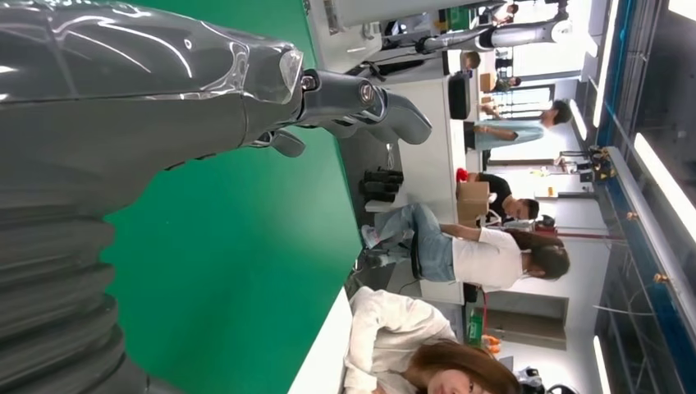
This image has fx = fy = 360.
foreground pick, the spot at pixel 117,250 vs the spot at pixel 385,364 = the spot at pixel 117,250
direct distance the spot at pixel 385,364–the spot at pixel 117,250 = 34 in
